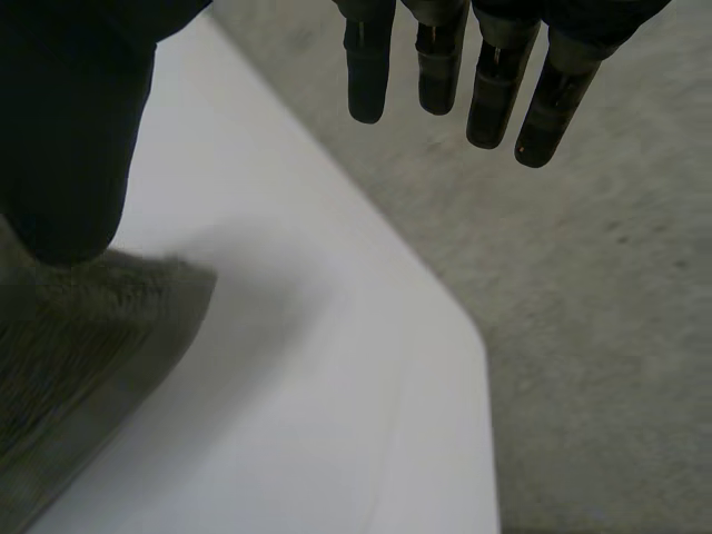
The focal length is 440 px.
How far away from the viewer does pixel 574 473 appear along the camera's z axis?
666 mm

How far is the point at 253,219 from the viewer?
0.400 m

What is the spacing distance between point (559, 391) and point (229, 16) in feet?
2.176

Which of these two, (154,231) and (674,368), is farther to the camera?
(674,368)

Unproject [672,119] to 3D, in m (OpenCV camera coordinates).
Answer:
(0.344, -0.154, 0.466)

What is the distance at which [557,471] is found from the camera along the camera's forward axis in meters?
0.672

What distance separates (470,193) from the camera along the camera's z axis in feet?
1.791

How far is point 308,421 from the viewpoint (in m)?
0.244

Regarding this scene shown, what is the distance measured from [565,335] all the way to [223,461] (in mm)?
525

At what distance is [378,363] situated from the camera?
340 mm

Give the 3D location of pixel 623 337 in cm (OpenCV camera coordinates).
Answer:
(35.5, 9.7, 56.9)

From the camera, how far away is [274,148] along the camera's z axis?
489mm

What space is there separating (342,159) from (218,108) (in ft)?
0.569

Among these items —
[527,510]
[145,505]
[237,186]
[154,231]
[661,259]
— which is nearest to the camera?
[145,505]

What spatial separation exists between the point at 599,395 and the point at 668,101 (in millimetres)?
386

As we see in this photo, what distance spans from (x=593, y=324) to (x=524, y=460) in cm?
25.5

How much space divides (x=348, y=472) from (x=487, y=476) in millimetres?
196

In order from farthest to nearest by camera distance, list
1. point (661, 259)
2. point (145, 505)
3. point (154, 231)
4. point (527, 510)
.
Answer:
point (527, 510), point (661, 259), point (154, 231), point (145, 505)

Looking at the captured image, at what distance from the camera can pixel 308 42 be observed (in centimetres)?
52.3

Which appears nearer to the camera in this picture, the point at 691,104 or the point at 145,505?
the point at 145,505

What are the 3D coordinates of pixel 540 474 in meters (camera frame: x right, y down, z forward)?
(0.296, 0.332, 0.683)

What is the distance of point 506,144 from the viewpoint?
515 mm

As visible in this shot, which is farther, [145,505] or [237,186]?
[237,186]
